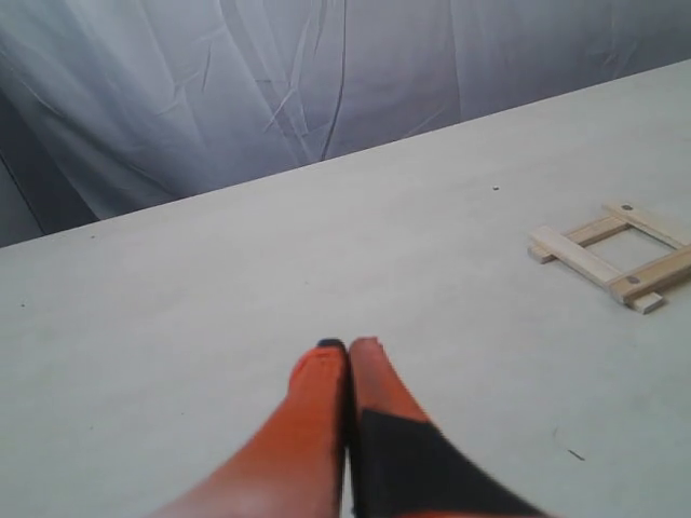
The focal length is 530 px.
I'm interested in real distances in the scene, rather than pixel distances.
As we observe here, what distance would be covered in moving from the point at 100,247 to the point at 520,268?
45.3cm

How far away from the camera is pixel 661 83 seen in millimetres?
706

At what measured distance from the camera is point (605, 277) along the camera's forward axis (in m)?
0.39

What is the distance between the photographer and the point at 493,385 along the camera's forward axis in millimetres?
335

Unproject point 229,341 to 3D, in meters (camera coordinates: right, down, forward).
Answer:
(-0.091, 0.084, 0.422)

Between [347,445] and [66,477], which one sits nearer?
[347,445]

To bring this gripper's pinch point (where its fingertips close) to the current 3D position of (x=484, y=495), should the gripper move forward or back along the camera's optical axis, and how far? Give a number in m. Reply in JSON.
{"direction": "back", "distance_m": 0.056}

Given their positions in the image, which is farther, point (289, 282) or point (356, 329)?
point (289, 282)

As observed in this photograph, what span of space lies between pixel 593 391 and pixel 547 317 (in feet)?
0.22

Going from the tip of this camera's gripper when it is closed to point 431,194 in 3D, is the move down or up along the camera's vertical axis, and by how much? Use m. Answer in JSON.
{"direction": "up", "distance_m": 0.075}

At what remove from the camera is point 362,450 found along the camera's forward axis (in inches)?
3.24

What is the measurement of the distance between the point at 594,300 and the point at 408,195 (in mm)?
237

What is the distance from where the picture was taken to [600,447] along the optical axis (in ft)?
0.94

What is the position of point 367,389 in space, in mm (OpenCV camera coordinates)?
(4, 27, 92)

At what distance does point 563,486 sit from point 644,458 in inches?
1.79

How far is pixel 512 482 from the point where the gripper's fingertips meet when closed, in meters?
0.21

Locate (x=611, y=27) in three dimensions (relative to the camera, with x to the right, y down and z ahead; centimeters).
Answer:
(41.4, -32.1, 83.1)

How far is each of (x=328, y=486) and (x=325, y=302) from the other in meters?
0.38

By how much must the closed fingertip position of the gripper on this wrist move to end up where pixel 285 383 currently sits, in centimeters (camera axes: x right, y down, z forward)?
(-4.2, 7.1, 25.0)

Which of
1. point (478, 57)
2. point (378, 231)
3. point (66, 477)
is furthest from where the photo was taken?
point (478, 57)

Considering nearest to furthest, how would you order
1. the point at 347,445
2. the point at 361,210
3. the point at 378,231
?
the point at 347,445 → the point at 378,231 → the point at 361,210

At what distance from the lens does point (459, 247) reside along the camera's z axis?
470mm

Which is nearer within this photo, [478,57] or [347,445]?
[347,445]

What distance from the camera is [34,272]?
1.921 feet

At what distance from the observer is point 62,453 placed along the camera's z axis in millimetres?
357

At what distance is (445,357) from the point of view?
1.190 ft
